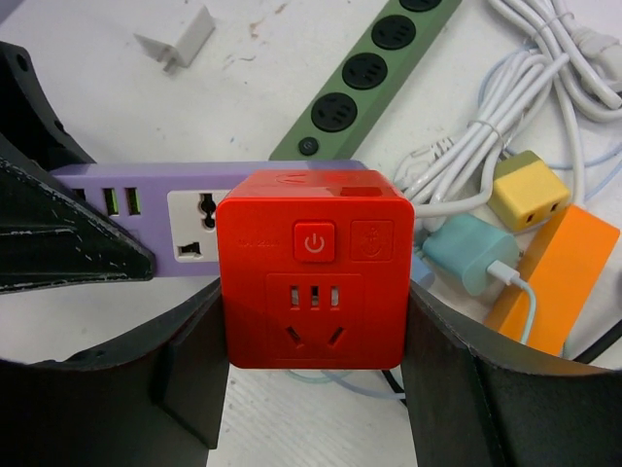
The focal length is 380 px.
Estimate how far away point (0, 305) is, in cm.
32.6
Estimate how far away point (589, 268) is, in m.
0.21
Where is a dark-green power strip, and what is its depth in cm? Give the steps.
Position in the image: (374, 73)
Opposite edges: (342, 62), (392, 100)
Apparent size = √((392 - 342)² + (100 - 62)²) = 63 px
True size ≈ 5.1 cm
Depth = focal length × true size / apparent size = 380 × 5.1 / 63 = 30.8 cm
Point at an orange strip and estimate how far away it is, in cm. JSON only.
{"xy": [559, 277], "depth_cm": 21.3}
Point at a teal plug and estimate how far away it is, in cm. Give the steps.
Position in the image: (471, 253)
Opposite edges: (451, 274), (493, 226)
Apparent size = √((493 - 451)² + (274 - 226)²) = 64 px
True size ≈ 4.1 cm
Depth = focal length × true size / apparent size = 380 × 4.1 / 64 = 24.3 cm
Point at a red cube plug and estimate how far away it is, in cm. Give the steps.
Position in the image: (313, 282)
Opposite edges: (220, 269), (410, 269)
Apparent size = 410 - 220 = 190 px
True size ≈ 5.7 cm
Depth = focal length × true size / apparent size = 380 × 5.7 / 190 = 11.4 cm
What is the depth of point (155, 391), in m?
0.08
